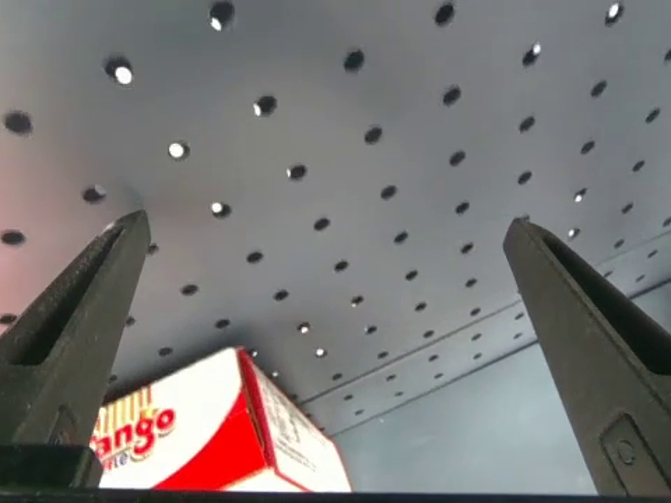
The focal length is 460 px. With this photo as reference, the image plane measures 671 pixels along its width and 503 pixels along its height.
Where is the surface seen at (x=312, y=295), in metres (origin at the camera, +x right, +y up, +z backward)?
(-0.009, -0.017, -0.177)

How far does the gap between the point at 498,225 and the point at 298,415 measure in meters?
0.119

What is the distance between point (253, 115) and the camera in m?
0.115

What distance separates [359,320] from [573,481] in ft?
0.459

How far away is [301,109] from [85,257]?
0.064 meters

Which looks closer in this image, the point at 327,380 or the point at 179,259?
the point at 179,259

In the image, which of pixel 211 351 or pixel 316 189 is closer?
pixel 316 189

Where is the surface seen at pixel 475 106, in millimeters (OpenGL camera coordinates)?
(42, 43, -141)

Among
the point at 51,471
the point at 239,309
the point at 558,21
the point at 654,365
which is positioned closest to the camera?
the point at 51,471

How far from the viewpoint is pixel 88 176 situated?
109 millimetres

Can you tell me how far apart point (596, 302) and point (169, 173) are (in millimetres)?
104

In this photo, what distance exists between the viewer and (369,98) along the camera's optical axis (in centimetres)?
12.5

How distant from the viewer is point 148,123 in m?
0.106

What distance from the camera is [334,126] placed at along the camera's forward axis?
12.7 centimetres

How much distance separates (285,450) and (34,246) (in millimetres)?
105

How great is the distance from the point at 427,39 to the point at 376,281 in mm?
93

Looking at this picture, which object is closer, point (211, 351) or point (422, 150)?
point (422, 150)

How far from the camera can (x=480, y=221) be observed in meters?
0.182

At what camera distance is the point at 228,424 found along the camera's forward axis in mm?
146

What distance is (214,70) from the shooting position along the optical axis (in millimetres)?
103

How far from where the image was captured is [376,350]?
222mm

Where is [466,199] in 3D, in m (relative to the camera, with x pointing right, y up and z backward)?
(0.047, 0.019, -0.170)

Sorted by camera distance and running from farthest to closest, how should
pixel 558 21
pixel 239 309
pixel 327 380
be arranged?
1. pixel 327 380
2. pixel 239 309
3. pixel 558 21
